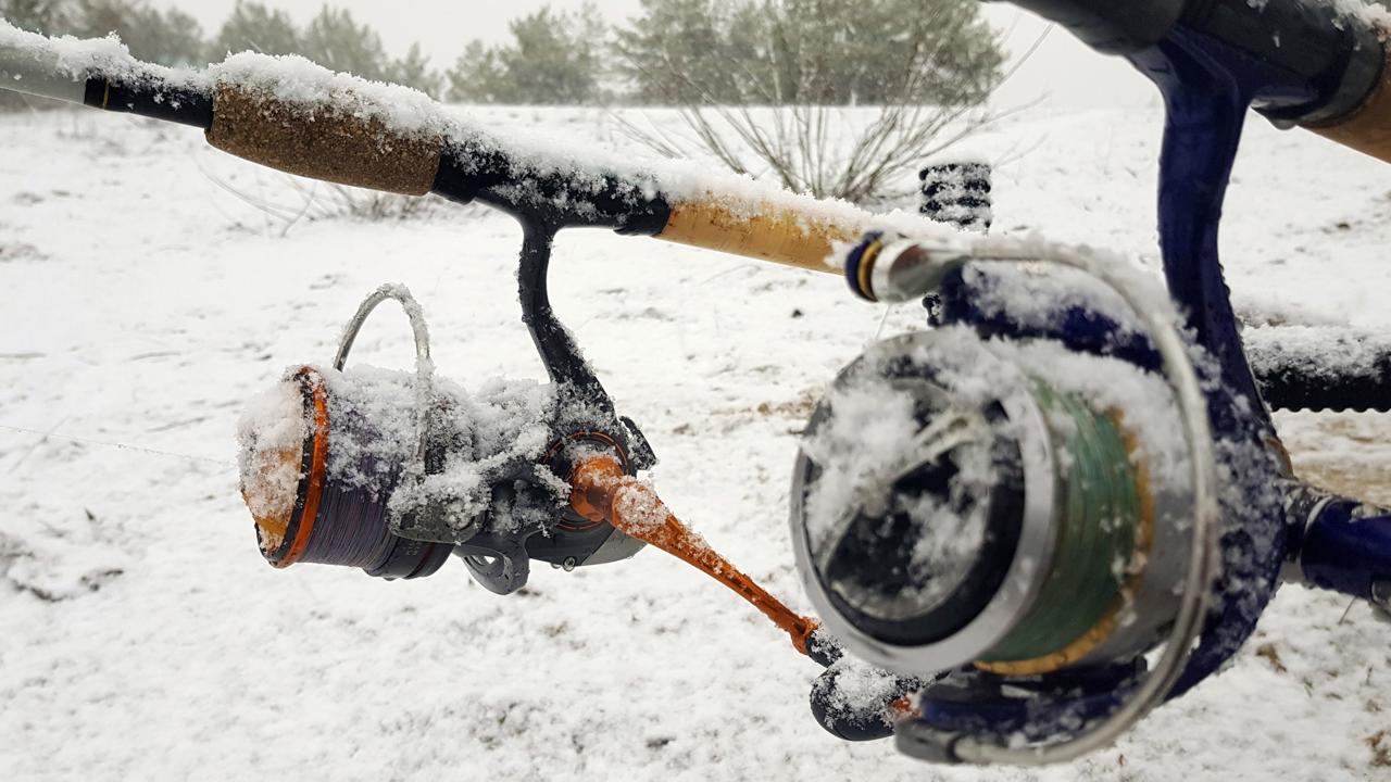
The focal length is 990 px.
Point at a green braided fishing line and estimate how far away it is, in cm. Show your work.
Pixel: (1079, 529)
Endpoints: (1057, 652), (1099, 415)
Span in pixels = √((1099 - 1057)² + (652 - 415)²) = 241 px
Physical span ≈ 3.8 cm
Distance from the camera = focal length · physical span / span in pixels = 990 · 3.8 / 241 = 15.6 cm
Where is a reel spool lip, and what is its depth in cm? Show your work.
Pixel: (1018, 568)
Endpoints: (893, 668), (1027, 385)
Span in pixels = √((1027 - 893)² + (668 - 385)²) = 313 px
Physical span ≈ 4.8 cm
Distance from the camera = focal length · physical span / span in pixels = 990 · 4.8 / 313 = 15.2 cm
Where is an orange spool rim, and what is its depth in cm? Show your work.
Pixel: (308, 470)
Endpoints: (292, 564), (321, 375)
Span in pixels = √((321 - 292)² + (564 - 375)²) = 191 px
Physical span ≈ 4.9 cm
Distance from the camera = focal length · physical span / span in pixels = 990 · 4.9 / 191 = 25.4 cm
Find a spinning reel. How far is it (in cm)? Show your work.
Pixel: (433, 470)
Endpoints: (241, 459), (647, 468)
Span in pixels = √((647 - 241)² + (468 - 459)²) = 406 px
Physical span ≈ 11.0 cm
Distance from the camera = focal length · physical span / span in pixels = 990 · 11.0 / 406 = 26.8 cm
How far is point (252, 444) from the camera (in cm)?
26.3
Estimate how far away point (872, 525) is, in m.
0.162
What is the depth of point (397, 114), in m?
0.264
